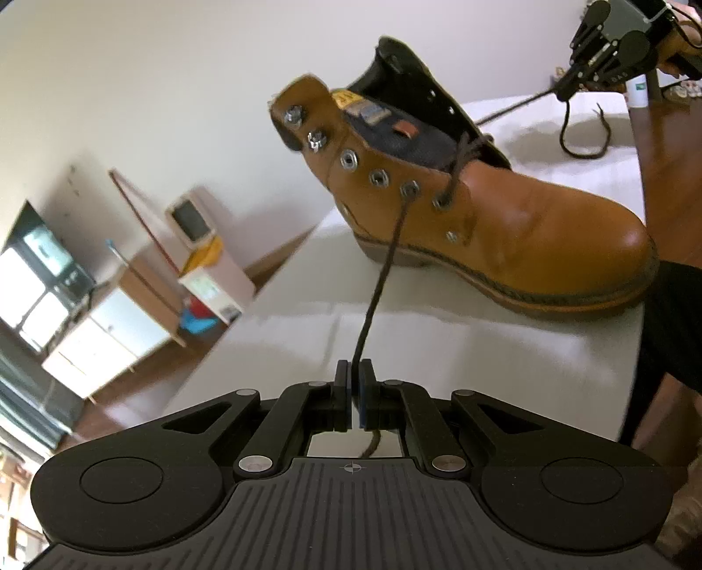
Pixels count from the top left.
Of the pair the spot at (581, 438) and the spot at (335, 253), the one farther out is the spot at (335, 253).
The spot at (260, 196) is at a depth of 1.66 metres.
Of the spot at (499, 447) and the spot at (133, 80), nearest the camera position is the spot at (499, 447).
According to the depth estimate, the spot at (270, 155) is 1.54 metres from the camera.
